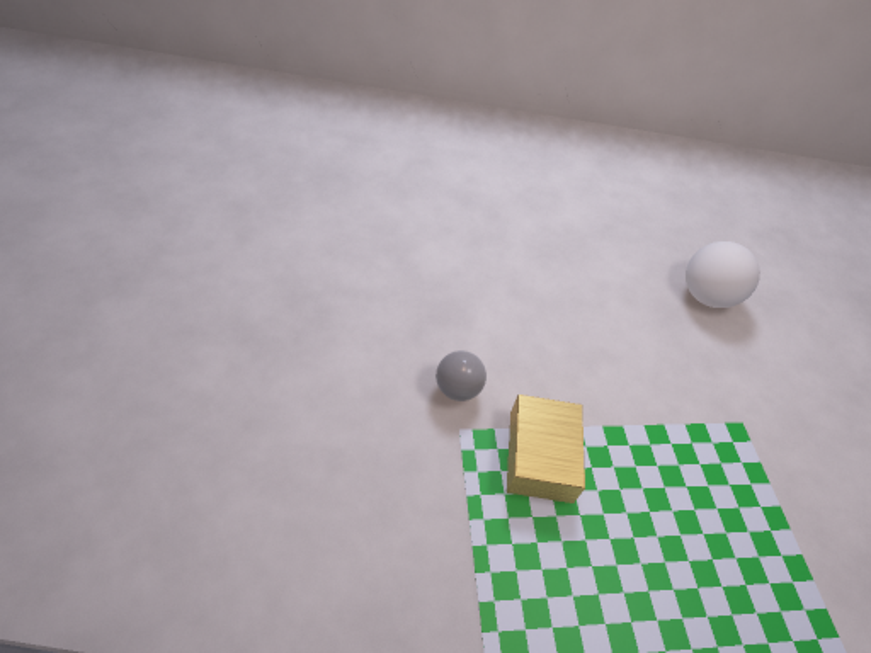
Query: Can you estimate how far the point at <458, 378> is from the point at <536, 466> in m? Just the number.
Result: 0.092
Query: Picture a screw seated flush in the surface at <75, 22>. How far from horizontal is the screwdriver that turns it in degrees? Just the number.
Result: 0
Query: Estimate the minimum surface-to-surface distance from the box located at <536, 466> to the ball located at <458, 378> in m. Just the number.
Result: 0.028
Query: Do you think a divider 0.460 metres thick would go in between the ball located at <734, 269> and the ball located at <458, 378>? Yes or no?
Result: no
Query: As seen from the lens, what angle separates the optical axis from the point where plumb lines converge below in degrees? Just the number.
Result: 38
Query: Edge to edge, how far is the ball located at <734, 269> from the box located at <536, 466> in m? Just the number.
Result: 0.197
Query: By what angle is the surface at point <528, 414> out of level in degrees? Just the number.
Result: 0
